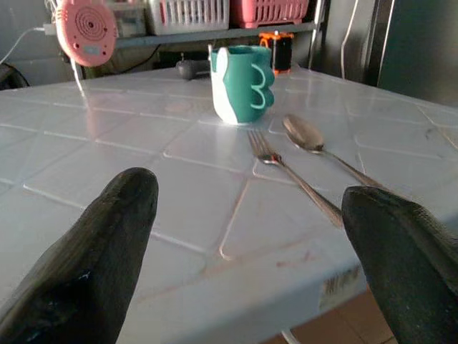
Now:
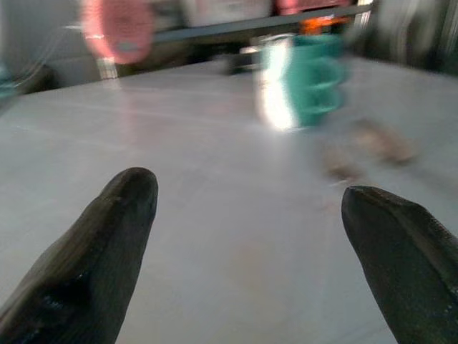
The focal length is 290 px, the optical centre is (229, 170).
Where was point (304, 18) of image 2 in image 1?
[259, 32]
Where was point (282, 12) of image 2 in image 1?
[240, 26]
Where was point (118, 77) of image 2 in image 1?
[84, 78]
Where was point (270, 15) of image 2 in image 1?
[229, 28]
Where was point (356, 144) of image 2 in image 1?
[284, 136]
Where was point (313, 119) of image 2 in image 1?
[252, 116]
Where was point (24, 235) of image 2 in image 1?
out of view
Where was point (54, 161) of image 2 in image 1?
[22, 149]
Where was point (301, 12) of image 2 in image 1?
[257, 27]
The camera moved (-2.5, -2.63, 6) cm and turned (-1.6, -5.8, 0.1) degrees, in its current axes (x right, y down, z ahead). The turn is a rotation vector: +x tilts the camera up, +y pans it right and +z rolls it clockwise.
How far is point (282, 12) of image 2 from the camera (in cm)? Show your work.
Match in image 1: (240, 26)
Lens distortion: small
With the camera's turn undone = (240, 26) rotated by (1.6, 5.8, -0.1) degrees = (270, 14)
Shift in x = 270 − 282 = -12 px
Pixels from centre = 270 − 229 = 41 px
Depth = (focal length × move right − pixels from centre × move ahead) / shift = (290 × (-2.5) − 41 × 6) / (-12) = (-725 − 246) / (-12) = -971 / (-12) = 80.9 cm
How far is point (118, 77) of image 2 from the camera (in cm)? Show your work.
Match in image 1: (84, 78)
Lens distortion: small
With the camera's turn undone = (84, 78) rotated by (1.6, 5.8, -0.1) degrees = (118, 73)
Shift in y = 73 − 77 = -4 px, too small to triangulate
Estimated depth ≈ 71.5 cm
